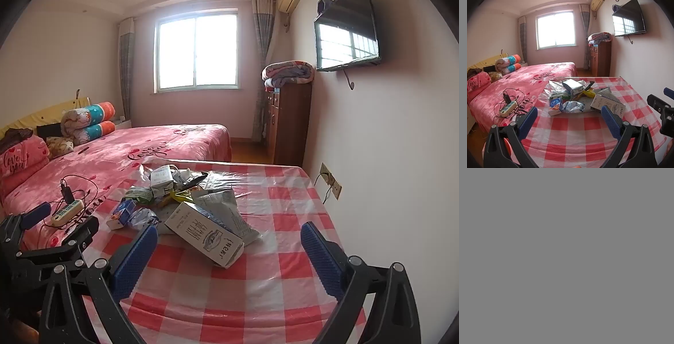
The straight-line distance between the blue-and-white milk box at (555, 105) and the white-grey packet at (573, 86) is 11.3 centimetres.
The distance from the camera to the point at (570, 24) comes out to 215.0 centimetres.
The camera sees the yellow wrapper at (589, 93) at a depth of 33.0 centimetres.
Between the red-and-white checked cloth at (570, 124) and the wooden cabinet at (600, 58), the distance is 156.9 centimetres.
